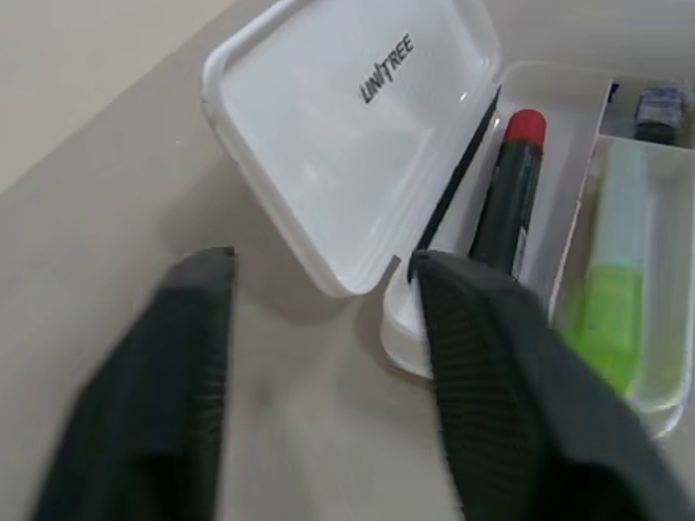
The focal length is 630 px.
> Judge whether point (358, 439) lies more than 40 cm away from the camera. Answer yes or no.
no
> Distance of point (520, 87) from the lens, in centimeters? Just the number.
32.4
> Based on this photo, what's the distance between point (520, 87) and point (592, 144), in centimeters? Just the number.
6.7
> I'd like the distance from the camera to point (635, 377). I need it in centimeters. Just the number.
18.6
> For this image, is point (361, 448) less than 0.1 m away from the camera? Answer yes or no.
no
